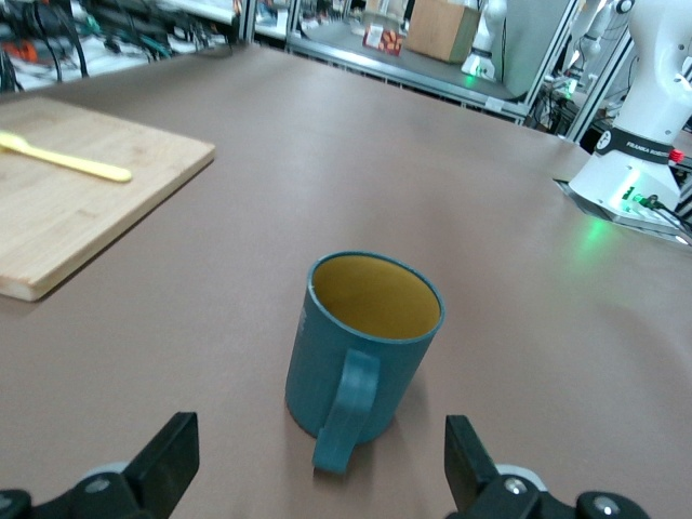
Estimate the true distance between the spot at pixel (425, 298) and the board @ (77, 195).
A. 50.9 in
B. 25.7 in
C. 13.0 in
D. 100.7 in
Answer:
C
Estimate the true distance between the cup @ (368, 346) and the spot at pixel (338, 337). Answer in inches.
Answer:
0.6 in
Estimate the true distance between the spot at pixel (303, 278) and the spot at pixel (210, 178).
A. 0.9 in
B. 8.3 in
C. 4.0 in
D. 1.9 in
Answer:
B
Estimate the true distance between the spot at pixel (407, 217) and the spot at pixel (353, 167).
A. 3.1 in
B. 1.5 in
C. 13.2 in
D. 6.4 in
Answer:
D
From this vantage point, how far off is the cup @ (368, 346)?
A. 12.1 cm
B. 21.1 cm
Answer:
B
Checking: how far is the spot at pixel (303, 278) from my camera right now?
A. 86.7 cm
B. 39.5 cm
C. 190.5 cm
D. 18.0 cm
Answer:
B
